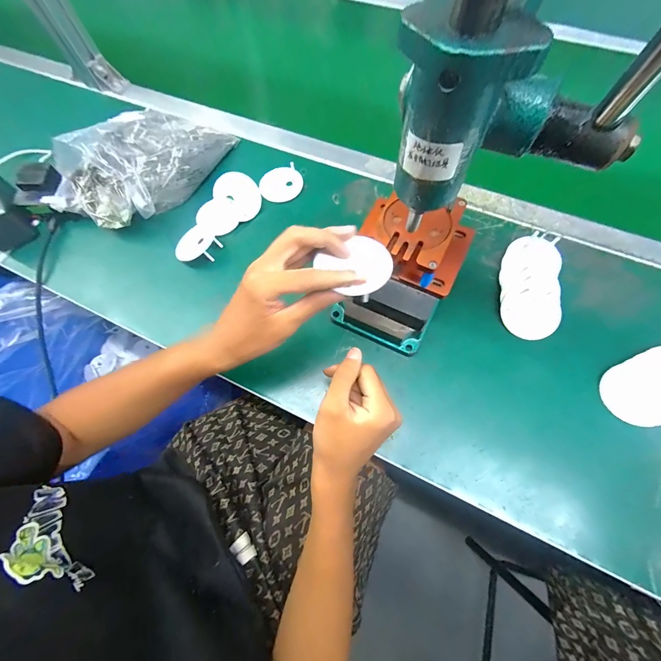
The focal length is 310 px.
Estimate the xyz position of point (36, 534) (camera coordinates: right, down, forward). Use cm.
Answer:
(-21.9, 15.2, 23.1)

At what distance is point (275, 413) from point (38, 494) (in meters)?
0.307

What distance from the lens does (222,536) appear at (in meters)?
0.379

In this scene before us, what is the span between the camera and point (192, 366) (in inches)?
11.68

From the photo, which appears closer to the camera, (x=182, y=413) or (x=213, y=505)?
(x=213, y=505)

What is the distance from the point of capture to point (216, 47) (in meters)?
0.810

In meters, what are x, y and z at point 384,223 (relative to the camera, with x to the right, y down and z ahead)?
(0.052, -0.104, 0.306)

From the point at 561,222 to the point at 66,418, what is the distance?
0.629 metres

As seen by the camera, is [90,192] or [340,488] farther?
[90,192]

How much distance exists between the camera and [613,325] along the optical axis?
0.360 meters

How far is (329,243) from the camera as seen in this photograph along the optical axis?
262 millimetres

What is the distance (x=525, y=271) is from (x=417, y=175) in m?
0.242

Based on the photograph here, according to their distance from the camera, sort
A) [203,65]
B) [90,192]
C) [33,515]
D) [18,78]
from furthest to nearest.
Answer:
1. [203,65]
2. [18,78]
3. [90,192]
4. [33,515]

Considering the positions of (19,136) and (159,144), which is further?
(19,136)

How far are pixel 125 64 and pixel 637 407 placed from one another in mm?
1294

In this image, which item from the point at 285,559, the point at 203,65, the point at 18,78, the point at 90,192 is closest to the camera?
the point at 285,559

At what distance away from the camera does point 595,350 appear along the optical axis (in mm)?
350

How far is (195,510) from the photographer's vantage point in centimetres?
37.3

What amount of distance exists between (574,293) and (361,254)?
0.285 meters

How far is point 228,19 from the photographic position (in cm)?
74.8

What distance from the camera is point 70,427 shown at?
319 millimetres

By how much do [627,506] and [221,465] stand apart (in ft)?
1.523

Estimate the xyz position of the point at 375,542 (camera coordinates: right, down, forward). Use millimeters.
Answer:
(70, 335, 497)
